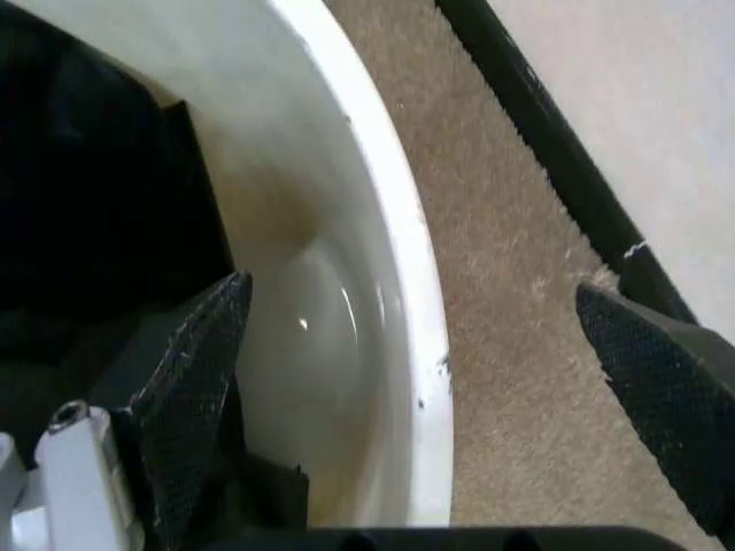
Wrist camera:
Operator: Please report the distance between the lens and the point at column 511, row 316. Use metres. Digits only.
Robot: 0.379
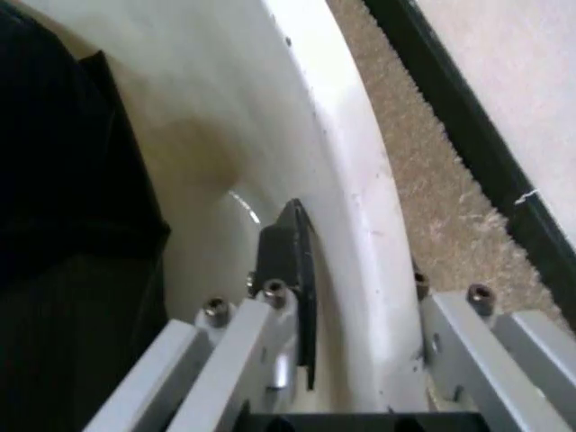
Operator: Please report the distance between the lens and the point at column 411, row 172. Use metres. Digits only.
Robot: 0.320
